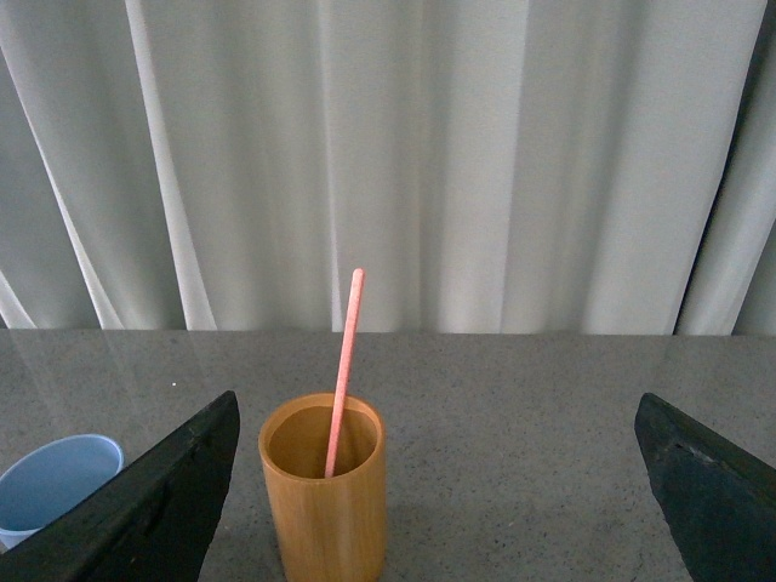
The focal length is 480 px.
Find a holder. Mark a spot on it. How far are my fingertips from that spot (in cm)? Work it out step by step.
Where the fingertips would meet: pixel (426, 405), depth ~ 10.0 cm
Holder: pixel (324, 511), depth ~ 28.9 cm
Ahead = object depth - fingertip depth = 28.9 - 10.0 = 18.9 cm
Right of the fingertips ~ -4.7 cm
Down from the fingertips ~ 10.6 cm
Straight-line distance = sqrt(ahead**2 + right**2 + down**2) = sqrt(18.9**2 + (-4.7)**2 + 10.6**2) = 22.2 cm
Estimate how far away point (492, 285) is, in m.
0.60
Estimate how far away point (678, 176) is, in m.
0.53
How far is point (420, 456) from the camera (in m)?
0.46
